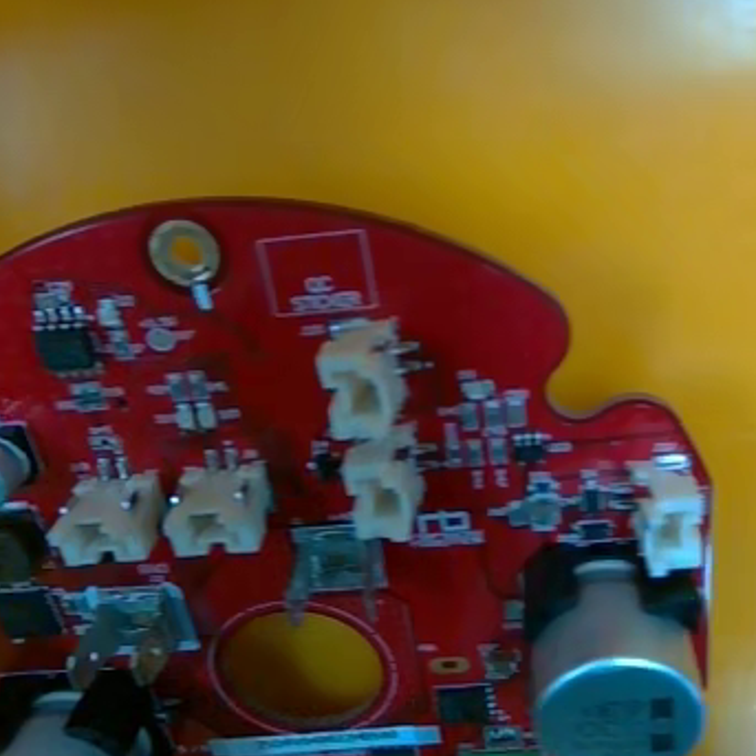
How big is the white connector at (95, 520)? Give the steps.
Actual span ≈ 1.0 cm
Endpoints: (57, 523), (162, 515)
Apparent span = sqrt((162 - 57)^2 + (523 - 515)^2) = 105 px
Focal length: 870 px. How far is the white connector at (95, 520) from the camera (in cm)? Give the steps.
Distance = focal length * actual span / apparent span = 870 * 1.0 / 105 = 8.3 cm
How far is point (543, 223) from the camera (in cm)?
9.0
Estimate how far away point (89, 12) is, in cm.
8.4
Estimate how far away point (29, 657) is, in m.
0.10
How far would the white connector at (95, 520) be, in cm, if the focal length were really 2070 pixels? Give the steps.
Distance = focal length * actual span / apparent span = 2070 * 1.0 / 105 = 19.7 cm
